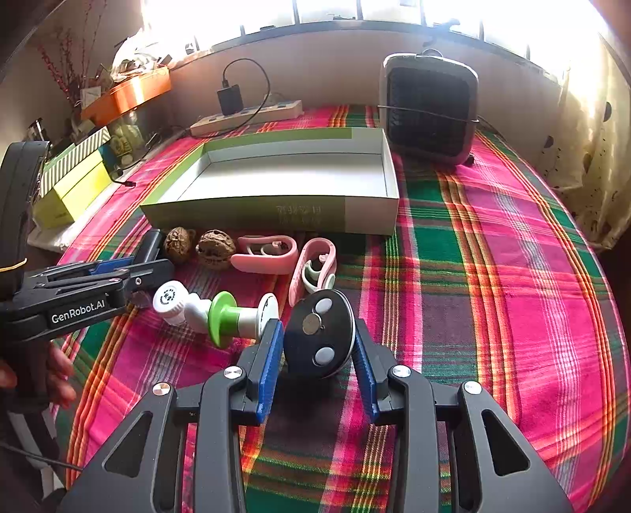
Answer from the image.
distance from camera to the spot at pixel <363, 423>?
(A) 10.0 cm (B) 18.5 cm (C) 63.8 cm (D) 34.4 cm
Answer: (A) 10.0 cm
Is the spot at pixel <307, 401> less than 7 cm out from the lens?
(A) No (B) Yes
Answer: (A) No
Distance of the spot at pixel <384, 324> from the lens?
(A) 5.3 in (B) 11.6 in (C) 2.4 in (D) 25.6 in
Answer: (A) 5.3 in
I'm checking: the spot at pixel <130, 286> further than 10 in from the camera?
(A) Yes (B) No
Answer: (B) No
